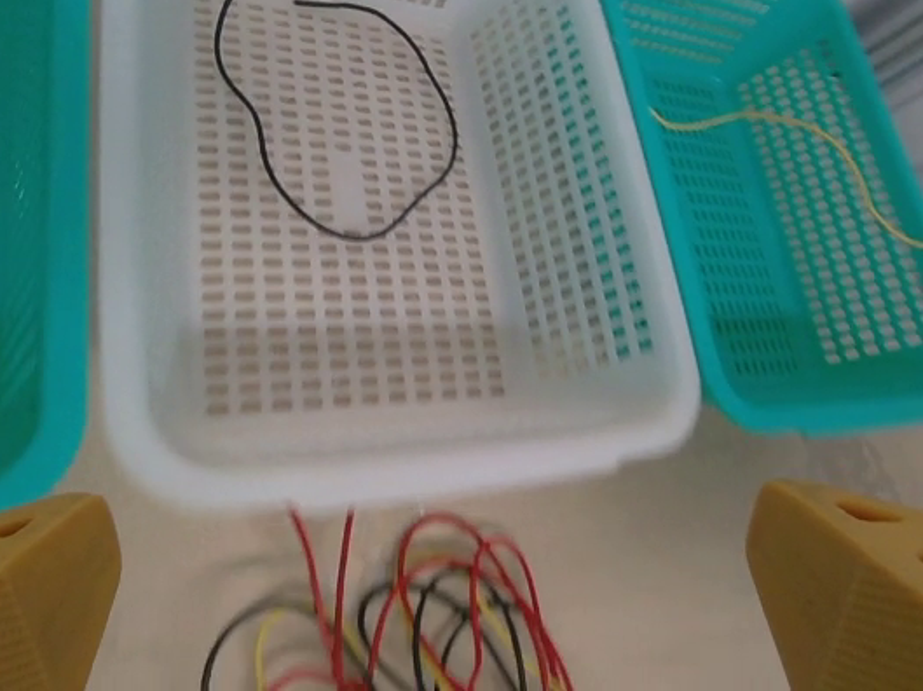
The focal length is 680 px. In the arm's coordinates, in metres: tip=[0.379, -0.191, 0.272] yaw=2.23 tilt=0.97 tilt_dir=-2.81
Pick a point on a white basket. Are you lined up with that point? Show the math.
White basket: pixel (491, 346)
Going straight down, the gripper lands at: (177, 564)
Gap right in the image ≈ 0.159 m
Gap up in the image ≈ 0.124 m
Image right, in the arm's axes = (cos(yaw), sin(yaw)) = (cos(2.23), sin(2.23)) = (-0.612, 0.790)
Image up, in the arm's axes = (-sin(yaw), cos(yaw)) = (-0.790, -0.612)
Move = gap right × image right + gap up × image up = 0.159 × (-0.612, 0.790) + 0.124 × (-0.790, -0.612) = (-0.195, 0.050) m
New position = tip + move = (0.379, -0.191) + (-0.195, 0.050) = (0.184, -0.141) m
Length of the move = √((-0.195)² + 0.050²) = 0.201 m
Lined up (within 0.02 m)? 0.201 ≥ 0.02, so no
